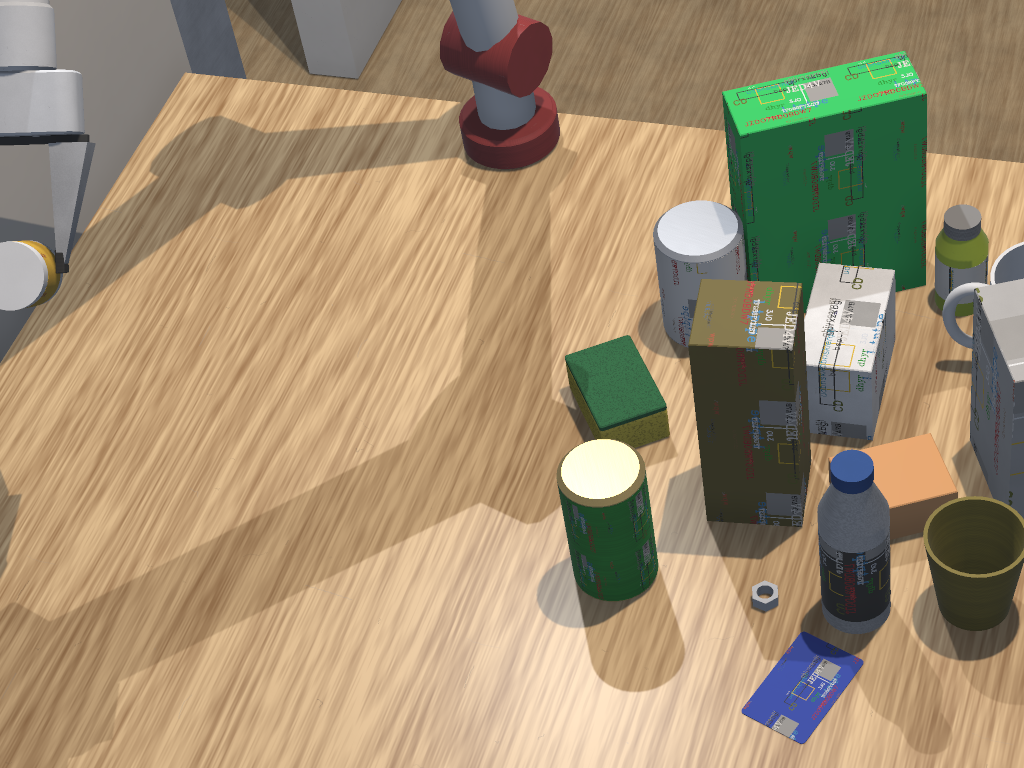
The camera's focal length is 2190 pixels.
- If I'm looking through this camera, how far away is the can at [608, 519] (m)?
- approx. 1.60 meters
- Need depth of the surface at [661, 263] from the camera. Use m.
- approx. 1.79 meters
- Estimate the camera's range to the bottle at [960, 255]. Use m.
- approx. 1.79 meters
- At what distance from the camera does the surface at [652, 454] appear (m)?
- approx. 1.78 meters
